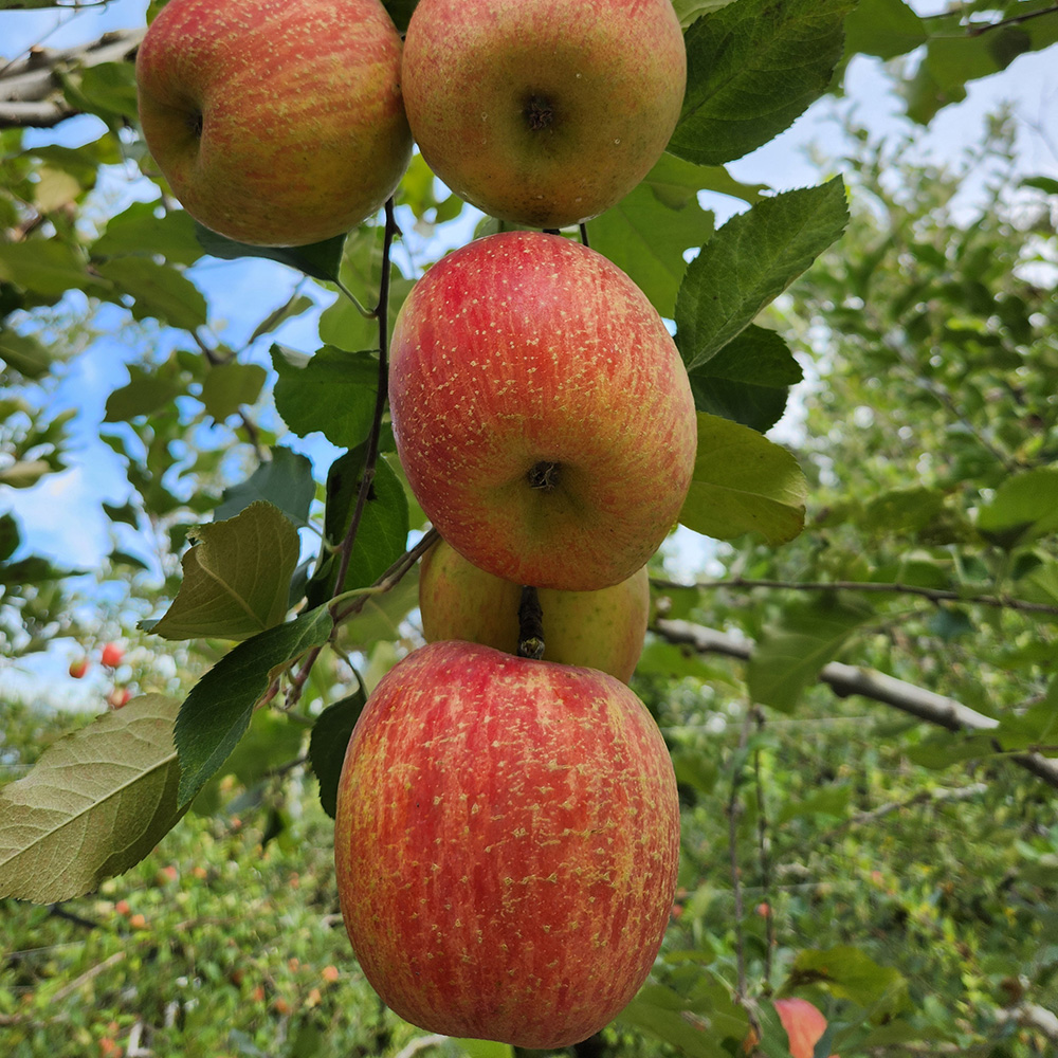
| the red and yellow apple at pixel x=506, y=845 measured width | 0.07 m |
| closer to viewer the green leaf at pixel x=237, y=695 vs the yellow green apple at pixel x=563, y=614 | the green leaf |
